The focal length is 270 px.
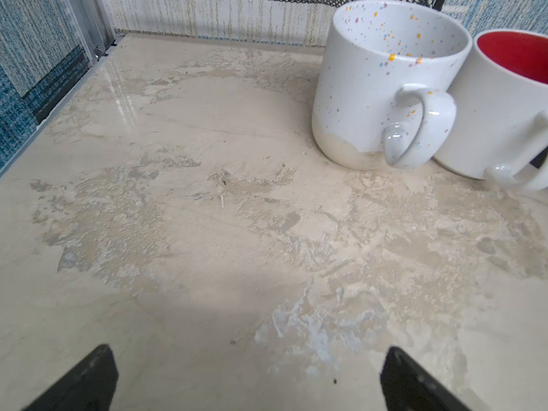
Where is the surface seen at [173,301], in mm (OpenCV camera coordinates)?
(-63, 55, 162)

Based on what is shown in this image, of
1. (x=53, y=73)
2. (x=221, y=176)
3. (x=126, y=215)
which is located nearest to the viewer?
(x=126, y=215)

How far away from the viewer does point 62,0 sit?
1.096 ft

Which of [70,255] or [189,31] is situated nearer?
[70,255]

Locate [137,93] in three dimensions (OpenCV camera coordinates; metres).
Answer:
(-0.150, -0.115, 0.285)

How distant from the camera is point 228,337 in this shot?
0.503ft

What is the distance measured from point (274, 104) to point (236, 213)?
14.1 centimetres

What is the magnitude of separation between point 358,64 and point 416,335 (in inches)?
6.15

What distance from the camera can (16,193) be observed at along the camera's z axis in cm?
19.6

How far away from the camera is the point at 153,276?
169 mm

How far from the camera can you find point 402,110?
185 millimetres

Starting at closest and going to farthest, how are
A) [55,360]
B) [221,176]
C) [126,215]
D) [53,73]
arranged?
1. [55,360]
2. [126,215]
3. [221,176]
4. [53,73]

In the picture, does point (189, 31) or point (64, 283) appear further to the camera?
point (189, 31)

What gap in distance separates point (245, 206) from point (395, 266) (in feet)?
0.37

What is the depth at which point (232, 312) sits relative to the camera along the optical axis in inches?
6.36

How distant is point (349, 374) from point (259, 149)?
175 millimetres

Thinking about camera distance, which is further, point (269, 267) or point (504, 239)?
point (504, 239)

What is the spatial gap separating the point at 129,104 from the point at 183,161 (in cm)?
10.4

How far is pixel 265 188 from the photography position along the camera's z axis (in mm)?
221

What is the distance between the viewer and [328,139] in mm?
225

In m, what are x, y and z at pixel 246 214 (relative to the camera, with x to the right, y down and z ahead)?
(-0.022, 0.006, 0.204)

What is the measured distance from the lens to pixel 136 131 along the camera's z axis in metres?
0.25

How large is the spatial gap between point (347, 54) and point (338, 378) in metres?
0.18
